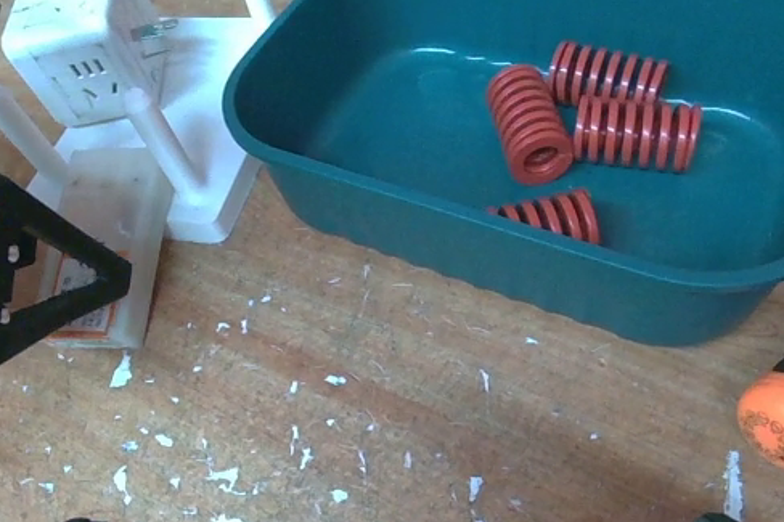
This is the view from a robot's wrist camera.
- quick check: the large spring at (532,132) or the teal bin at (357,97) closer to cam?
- the large spring
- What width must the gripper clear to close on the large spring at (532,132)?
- 2.7cm
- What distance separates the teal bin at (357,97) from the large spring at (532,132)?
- 11.1cm
